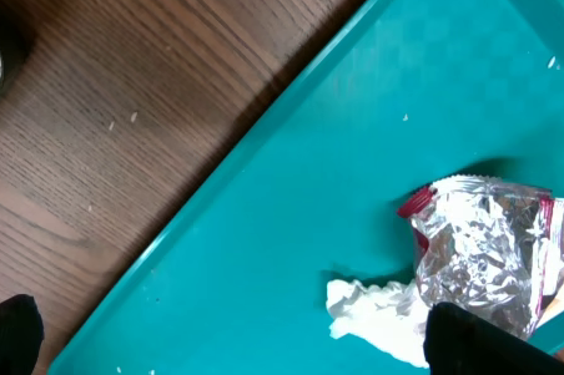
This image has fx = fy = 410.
Query: Starting from the teal tray at x=434, y=96, which way in the image do you go to reach the foil wrapper: up or down?
Result: down
Query: To come in line with the gripper, should the foil wrapper be moved right or left in this photo?
Result: left
Query: Which lateral direction decreases the gripper's distance from the teal tray at x=434, y=96?
Result: right
